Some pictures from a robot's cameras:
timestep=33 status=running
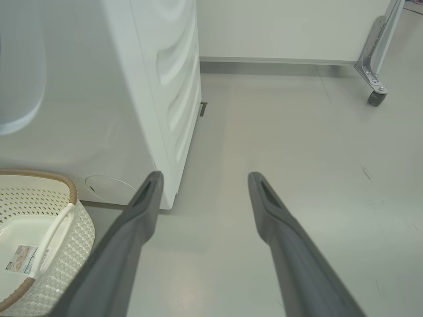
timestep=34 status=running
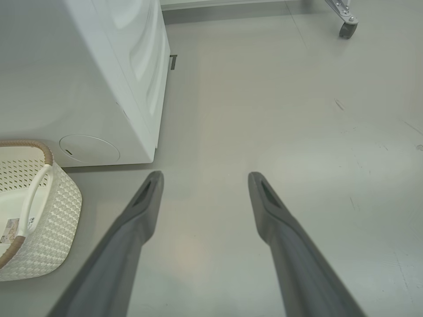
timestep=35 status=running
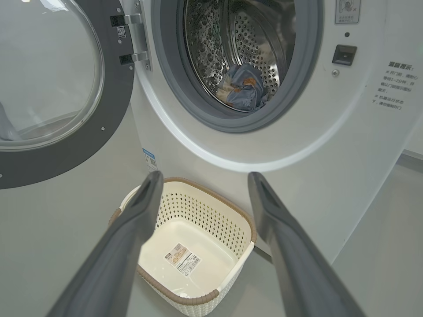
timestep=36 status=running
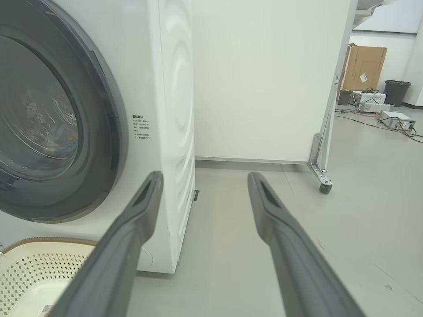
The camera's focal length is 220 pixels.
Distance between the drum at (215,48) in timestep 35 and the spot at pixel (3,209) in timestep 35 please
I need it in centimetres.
81.4 centimetres
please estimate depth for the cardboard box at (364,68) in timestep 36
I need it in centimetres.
253.3 centimetres
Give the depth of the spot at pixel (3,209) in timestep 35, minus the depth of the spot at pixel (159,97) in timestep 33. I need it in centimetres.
29.9 centimetres
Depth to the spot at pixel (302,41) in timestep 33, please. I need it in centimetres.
73.3 centimetres
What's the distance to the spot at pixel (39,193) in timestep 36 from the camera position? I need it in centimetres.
40.4 centimetres
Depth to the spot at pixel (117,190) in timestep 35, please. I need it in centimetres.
68.7 centimetres
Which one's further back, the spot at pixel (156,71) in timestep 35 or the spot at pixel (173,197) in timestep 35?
the spot at pixel (173,197) in timestep 35
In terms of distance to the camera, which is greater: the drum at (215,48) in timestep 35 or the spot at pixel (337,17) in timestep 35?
the drum at (215,48) in timestep 35
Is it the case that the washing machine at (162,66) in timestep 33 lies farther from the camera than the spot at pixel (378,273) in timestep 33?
no
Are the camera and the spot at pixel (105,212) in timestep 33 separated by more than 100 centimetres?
no
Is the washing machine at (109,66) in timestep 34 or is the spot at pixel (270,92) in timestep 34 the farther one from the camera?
the spot at pixel (270,92) in timestep 34
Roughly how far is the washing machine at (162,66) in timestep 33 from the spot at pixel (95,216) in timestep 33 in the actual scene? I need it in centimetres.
34.4 centimetres
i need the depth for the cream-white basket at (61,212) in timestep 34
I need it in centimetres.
33.4 centimetres
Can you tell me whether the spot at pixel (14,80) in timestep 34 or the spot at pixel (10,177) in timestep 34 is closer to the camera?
the spot at pixel (14,80) in timestep 34
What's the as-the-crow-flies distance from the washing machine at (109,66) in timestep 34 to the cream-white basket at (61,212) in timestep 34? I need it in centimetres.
24.5 centimetres
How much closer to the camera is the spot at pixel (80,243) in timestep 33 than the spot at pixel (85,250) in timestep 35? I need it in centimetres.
17.5 centimetres
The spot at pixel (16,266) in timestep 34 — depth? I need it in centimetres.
25.9 centimetres
